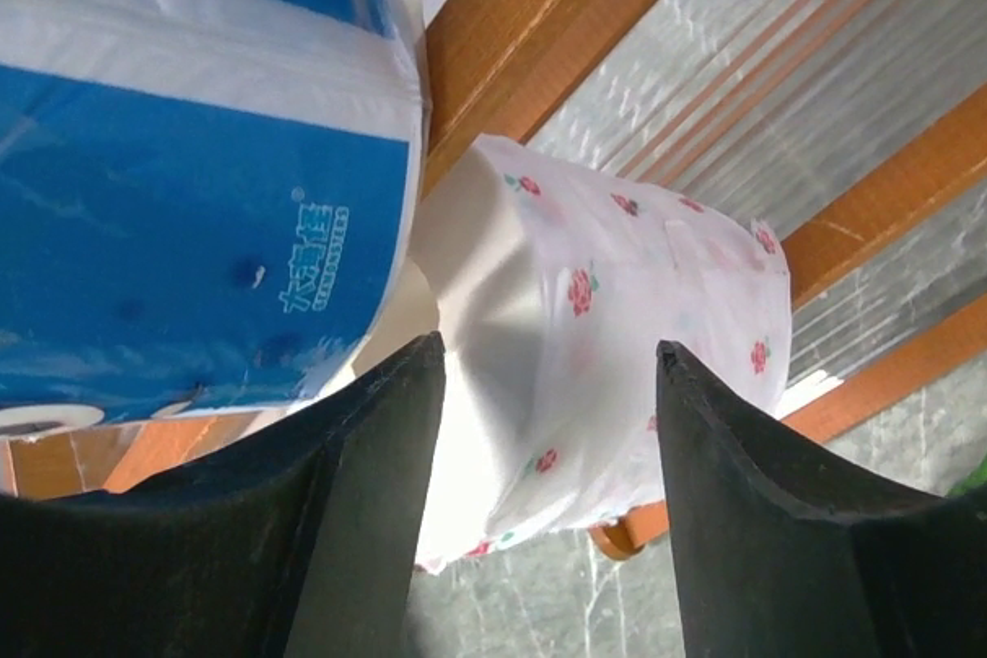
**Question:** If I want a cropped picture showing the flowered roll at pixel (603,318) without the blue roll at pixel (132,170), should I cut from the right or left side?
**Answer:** Left

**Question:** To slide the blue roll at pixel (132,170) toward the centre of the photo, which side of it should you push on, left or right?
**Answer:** Left

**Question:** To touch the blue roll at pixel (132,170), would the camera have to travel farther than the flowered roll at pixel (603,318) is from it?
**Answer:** No

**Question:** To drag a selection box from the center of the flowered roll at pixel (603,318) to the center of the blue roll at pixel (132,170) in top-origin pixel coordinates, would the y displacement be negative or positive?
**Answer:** Negative

